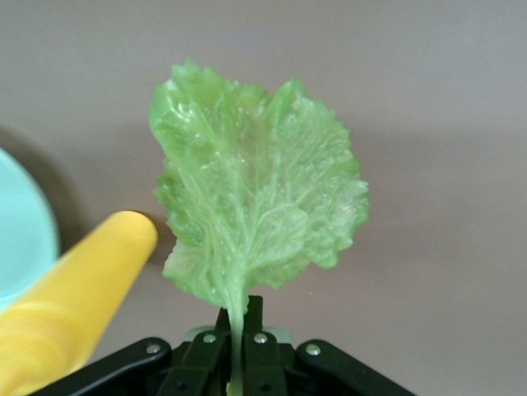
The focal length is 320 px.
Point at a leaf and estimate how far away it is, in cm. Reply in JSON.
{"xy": [257, 198], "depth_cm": 13.8}
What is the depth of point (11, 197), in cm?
26.5
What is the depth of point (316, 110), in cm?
14.2
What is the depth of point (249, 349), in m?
0.11
